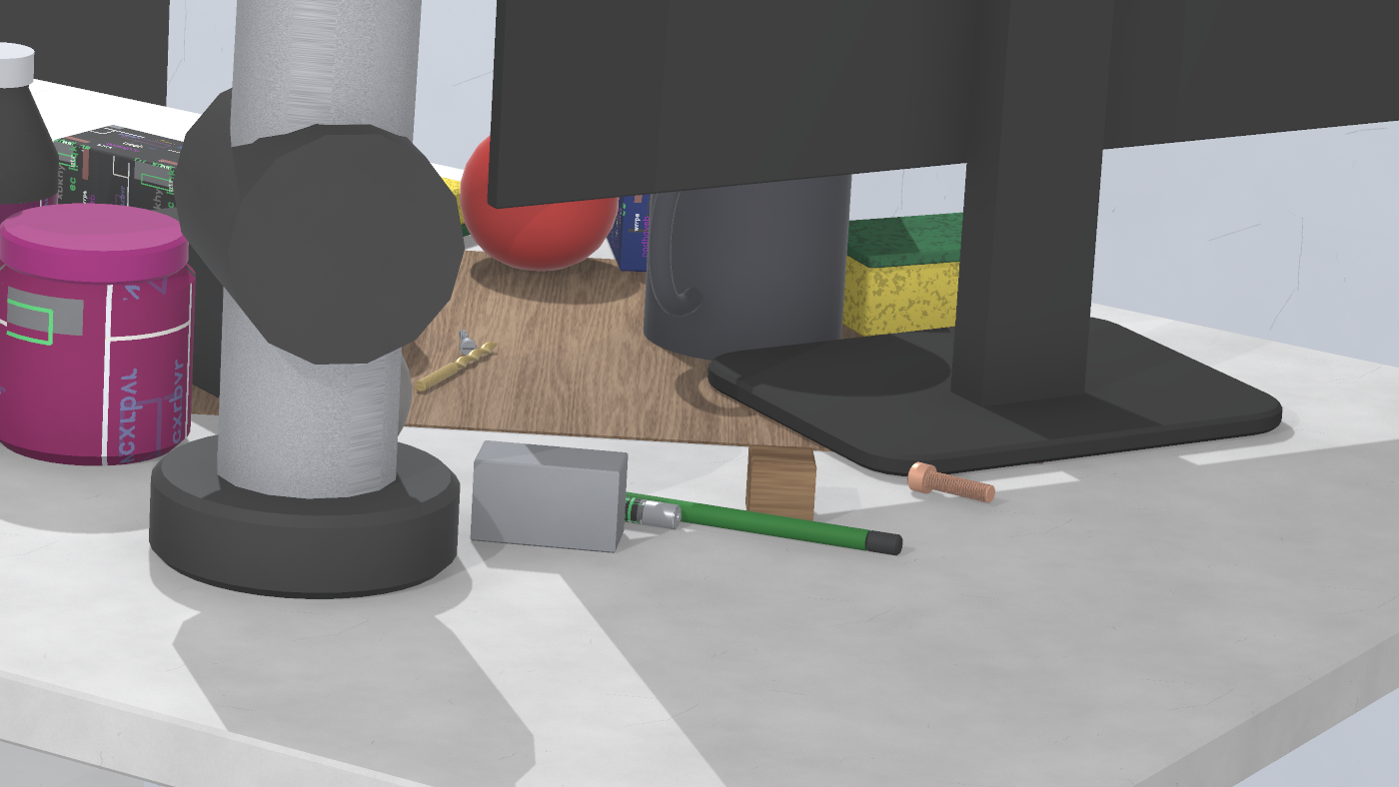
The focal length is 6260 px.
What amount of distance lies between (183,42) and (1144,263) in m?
0.607

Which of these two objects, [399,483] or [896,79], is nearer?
[399,483]

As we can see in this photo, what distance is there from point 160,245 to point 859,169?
31.4 centimetres

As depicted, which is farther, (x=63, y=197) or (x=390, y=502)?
(x=63, y=197)

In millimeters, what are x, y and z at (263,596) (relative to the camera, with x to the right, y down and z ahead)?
(-174, 81, 2494)

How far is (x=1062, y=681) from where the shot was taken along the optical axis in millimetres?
2450

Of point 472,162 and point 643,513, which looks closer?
point 643,513

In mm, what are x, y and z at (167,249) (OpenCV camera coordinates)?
(-224, -61, 2635)

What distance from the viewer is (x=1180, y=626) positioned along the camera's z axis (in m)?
2.523

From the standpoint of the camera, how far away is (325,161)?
2449mm

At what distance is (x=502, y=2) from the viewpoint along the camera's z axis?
2.615m

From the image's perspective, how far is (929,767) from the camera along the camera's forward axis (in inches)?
92.39

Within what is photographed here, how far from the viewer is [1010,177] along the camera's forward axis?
2.739 meters

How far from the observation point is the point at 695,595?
2.526 m

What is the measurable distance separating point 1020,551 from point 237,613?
1.127 feet

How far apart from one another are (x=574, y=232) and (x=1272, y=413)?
14.28 inches

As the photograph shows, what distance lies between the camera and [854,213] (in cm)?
329.5

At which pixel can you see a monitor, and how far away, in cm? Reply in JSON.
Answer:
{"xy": [931, 105], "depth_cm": 274.0}
